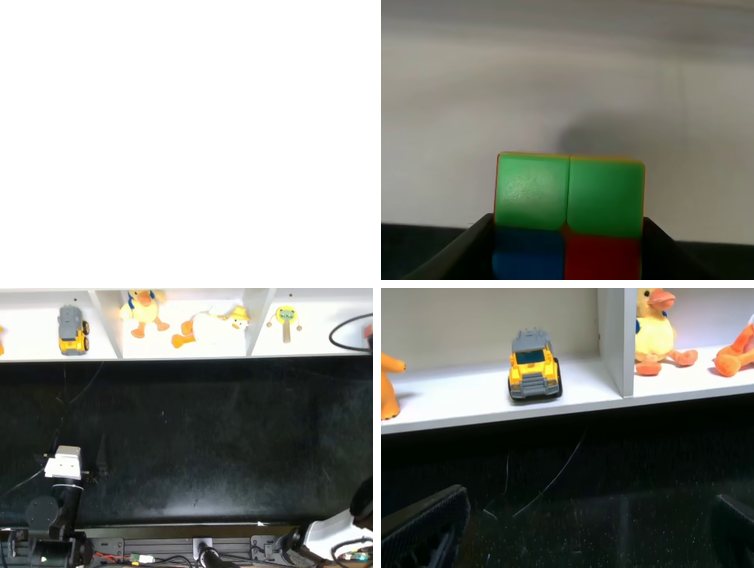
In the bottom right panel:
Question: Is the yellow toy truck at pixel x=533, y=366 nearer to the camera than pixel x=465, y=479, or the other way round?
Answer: yellow toy truck at pixel x=533, y=366

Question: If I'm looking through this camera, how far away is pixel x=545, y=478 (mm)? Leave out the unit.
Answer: 329

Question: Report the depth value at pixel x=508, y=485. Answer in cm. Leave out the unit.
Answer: 32.5

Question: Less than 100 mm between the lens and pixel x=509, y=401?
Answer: No.

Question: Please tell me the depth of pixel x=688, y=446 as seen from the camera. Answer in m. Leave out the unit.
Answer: 0.349

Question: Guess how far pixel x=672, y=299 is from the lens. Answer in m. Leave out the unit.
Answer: 0.316

